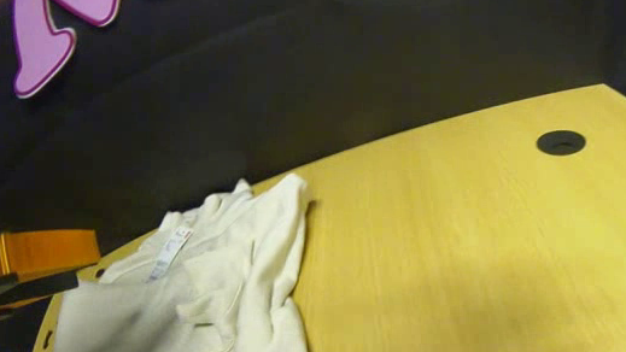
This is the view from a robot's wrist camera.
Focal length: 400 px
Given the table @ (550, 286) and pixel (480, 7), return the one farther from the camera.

pixel (480, 7)

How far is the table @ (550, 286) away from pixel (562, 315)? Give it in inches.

1.2

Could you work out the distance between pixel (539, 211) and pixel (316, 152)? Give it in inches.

12.6

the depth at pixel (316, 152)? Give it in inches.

21.3

